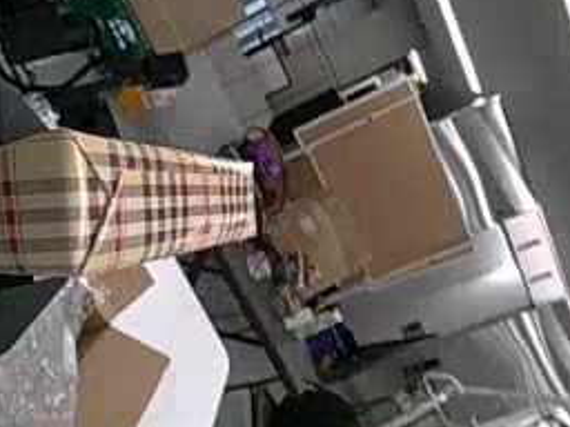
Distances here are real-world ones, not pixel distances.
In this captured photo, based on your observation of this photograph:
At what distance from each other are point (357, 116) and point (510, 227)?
6.029ft

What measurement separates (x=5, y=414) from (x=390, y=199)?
3.544 m

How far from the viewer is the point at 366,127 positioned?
3.488 m

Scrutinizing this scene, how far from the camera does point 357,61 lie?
20.537 ft

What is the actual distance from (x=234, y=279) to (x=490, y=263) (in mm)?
4010

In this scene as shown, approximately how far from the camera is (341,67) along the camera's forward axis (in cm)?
627.5

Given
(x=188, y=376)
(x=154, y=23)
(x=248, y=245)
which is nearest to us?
(x=188, y=376)

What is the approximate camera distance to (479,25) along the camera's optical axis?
4304mm

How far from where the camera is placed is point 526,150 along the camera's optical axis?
441.6cm

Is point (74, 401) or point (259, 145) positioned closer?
point (74, 401)

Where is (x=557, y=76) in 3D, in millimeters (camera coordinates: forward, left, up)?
(3370, -1858, 938)

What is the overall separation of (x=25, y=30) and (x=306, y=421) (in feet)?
6.149

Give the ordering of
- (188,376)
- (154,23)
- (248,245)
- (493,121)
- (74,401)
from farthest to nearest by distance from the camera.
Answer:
(493,121), (154,23), (248,245), (188,376), (74,401)

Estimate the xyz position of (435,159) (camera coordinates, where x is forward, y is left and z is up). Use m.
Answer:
(3.547, -1.080, 0.395)

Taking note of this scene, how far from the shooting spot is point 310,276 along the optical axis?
6.497ft

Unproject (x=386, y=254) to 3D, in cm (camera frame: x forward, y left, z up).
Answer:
(386.6, -79.3, -32.6)

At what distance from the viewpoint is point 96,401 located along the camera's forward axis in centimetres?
40.5

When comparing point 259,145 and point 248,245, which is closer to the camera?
point 248,245

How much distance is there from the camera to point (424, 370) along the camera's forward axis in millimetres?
4650

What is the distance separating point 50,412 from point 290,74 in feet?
20.681

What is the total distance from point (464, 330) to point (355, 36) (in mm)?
3815

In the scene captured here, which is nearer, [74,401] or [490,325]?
[74,401]

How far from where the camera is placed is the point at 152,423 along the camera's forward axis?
0.671m
